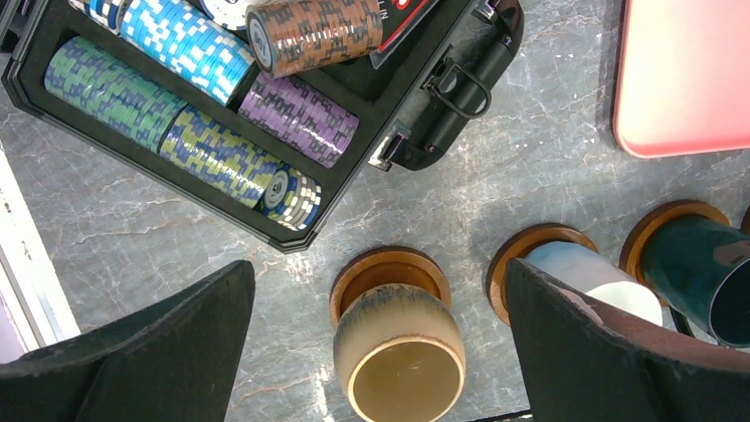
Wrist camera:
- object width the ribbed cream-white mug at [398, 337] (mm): 107
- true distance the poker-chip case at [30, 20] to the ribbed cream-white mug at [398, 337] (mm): 290
